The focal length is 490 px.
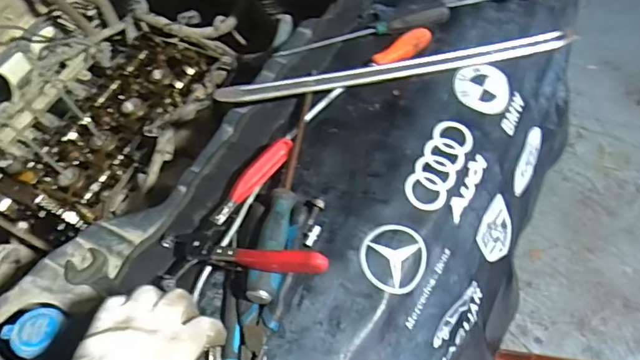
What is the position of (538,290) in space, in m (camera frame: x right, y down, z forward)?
(0.685, 0.348, 1.531)

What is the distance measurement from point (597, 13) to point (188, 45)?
1.687 meters

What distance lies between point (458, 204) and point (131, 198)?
0.531m

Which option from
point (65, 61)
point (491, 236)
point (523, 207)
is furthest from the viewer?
point (65, 61)

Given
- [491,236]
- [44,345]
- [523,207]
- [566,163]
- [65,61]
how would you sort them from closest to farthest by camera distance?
[44,345] < [491,236] < [523,207] < [65,61] < [566,163]

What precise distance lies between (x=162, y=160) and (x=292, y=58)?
252 mm

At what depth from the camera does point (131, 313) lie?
0.407 metres

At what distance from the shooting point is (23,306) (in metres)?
0.522

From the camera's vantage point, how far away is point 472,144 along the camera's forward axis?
23.40 inches

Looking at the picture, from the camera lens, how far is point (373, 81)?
24.84 inches

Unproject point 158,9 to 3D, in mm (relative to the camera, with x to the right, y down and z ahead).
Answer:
(-374, -395, 1125)

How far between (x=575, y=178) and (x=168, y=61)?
4.801ft

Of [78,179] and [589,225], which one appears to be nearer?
[78,179]

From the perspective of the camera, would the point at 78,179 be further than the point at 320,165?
Yes

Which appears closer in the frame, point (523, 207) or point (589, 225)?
point (523, 207)

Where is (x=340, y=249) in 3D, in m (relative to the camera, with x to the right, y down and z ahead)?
(0.023, 0.075, 0.525)

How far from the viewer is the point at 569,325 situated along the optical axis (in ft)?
4.810

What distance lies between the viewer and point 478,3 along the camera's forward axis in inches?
27.23

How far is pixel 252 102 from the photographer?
618 millimetres

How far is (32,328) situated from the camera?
499 mm

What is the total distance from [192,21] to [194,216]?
1.738 ft

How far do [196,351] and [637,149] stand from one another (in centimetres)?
189.0

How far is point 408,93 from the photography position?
625 millimetres
